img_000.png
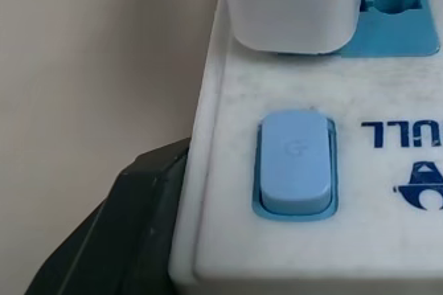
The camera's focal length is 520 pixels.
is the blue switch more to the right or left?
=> right
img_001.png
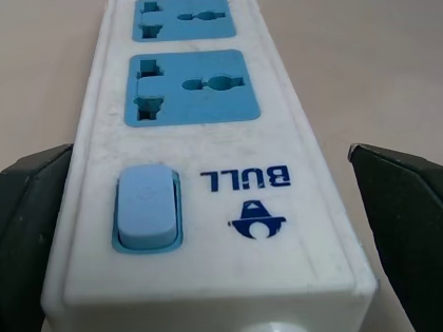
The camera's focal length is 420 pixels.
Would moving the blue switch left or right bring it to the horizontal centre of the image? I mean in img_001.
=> right
